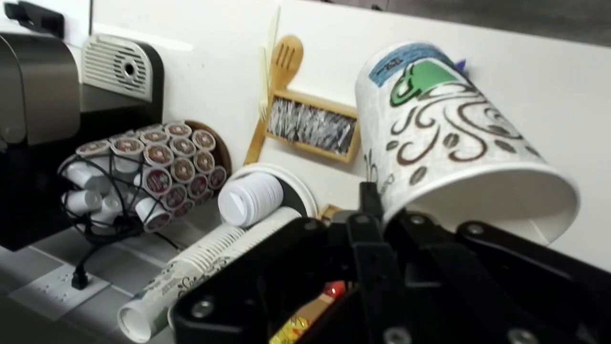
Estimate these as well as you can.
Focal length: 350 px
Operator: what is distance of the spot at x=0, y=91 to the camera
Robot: The depth is 491 millimeters.
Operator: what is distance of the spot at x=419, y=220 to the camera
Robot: The depth is 130 millimeters.
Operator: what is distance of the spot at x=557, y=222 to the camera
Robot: The depth is 156 millimeters.
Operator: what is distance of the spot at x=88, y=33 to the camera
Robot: The depth is 797 millimeters.
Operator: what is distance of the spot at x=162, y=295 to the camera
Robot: The depth is 501 millimeters.
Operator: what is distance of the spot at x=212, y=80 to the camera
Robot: The depth is 731 millimeters.
